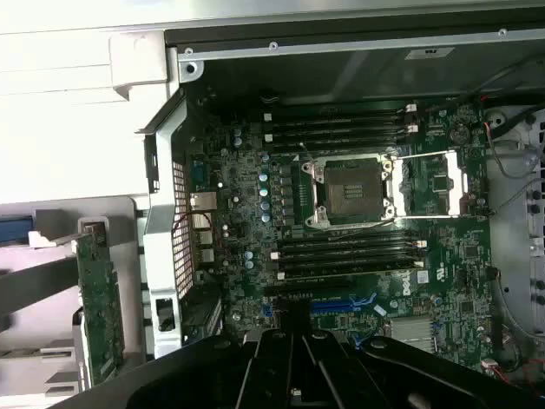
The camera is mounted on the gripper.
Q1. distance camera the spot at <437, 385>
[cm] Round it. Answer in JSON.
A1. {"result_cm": 8}

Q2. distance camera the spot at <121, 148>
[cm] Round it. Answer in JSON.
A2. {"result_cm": 37}

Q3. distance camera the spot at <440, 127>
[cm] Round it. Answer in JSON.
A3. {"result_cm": 35}

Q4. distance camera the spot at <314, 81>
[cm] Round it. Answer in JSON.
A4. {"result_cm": 29}

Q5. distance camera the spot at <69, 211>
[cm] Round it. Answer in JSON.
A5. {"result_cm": 36}

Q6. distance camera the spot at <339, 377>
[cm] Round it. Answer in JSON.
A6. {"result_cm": 8}

